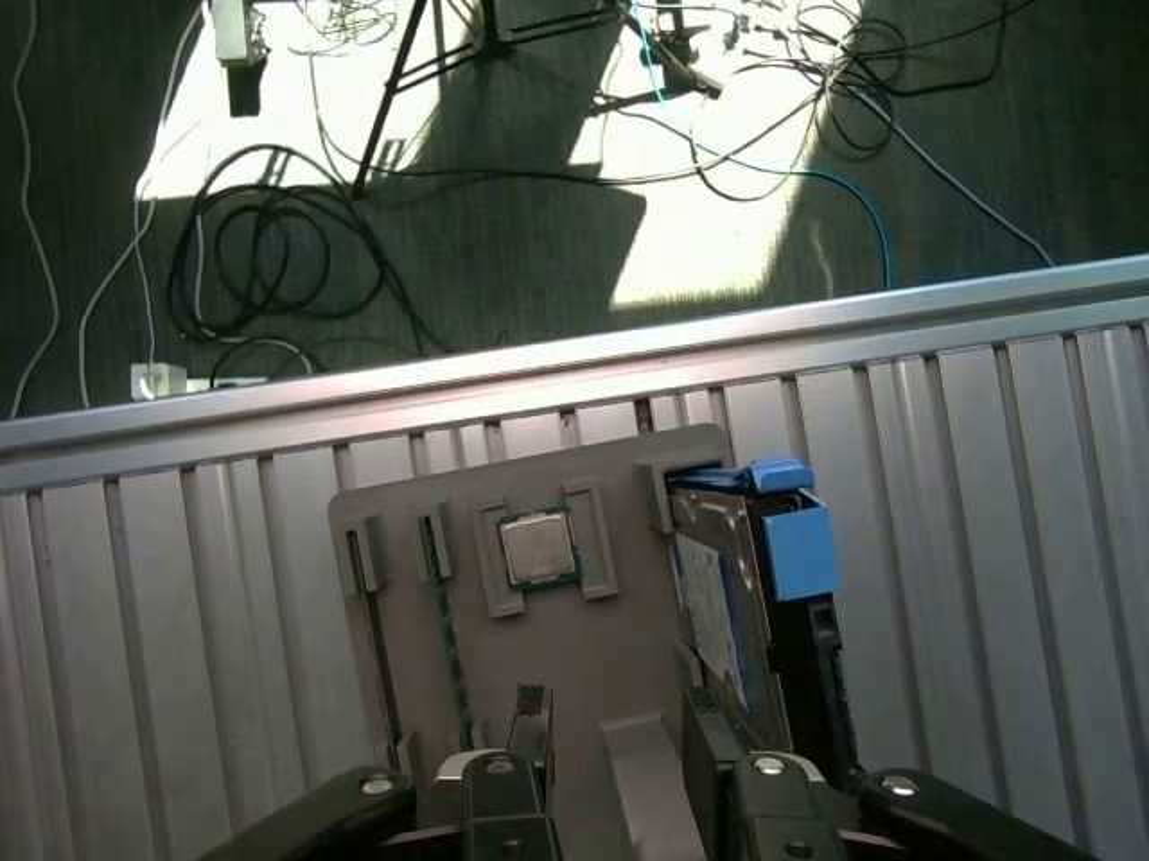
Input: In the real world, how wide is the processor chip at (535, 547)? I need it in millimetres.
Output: 35mm
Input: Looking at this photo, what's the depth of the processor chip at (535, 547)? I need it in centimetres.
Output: 35.3cm
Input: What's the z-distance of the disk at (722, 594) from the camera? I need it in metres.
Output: 0.265m
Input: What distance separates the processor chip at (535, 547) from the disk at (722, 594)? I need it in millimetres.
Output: 115mm
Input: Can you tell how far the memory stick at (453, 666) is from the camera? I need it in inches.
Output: 13.7in
